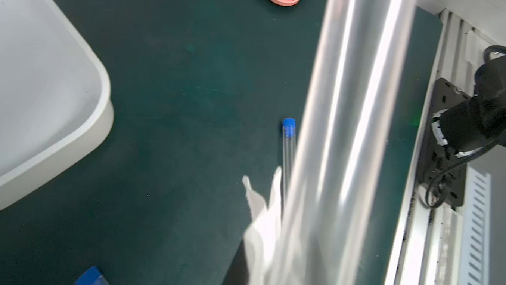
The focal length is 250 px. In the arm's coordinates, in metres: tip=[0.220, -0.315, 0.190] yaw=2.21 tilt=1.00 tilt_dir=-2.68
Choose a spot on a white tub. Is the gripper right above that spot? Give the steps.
White tub: at (18, 107)
Going straight down, the gripper lands at: (278, 247)
Error right in the picture ≈ -0.218 m
Error up in the picture ≈ 0.117 m
Picture right, in the arm's axes = (cos(yaw), sin(yaw)) = (cos(2.21), sin(2.21)) = (-0.597, 0.803)
Picture up, in the arm's axes = (-sin(yaw), cos(yaw)) = (-0.803, -0.597)
Move = error right * picture right + error up * picture up = -0.218 * (-0.597, 0.803) + 0.117 * (-0.803, -0.597) = (0.036, -0.245) m
Goal = tip + move = (0.220, -0.315) + (0.036, -0.245) = (0.256, -0.560) m
Distance to move = sqrt(0.036^2 + (-0.245)^2) = 0.248 m
Lined up (within 0.02 m)? 0.248 >= 0.02, so no
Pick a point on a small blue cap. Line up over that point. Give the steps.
Small blue cap: at (91, 276)
Going straight down, the gripper lands at: (278, 247)
Error right in the picture ≈ -0.112 m
Error up in the picture ≈ -0.016 m
Picture right, in the arm's axes = (cos(yaw), sin(yaw)) = (cos(2.21), sin(2.21)) = (-0.597, 0.803)
Picture up, in the arm's axes = (-sin(yaw), cos(yaw)) = (-0.803, -0.597)
Move = error right * picture right + error up * picture up = -0.112 * (-0.597, 0.803) + (-0.016) * (-0.803, -0.597) = (0.080, -0.080) m
Goal = tip + move = (0.220, -0.315) + (0.080, -0.080) = (0.300, -0.395) m
Distance to move = sqrt(0.080^2 + (-0.080)^2) = 0.113 m
Already lined up (within 0.02 m)? 0.113 >= 0.02, so no
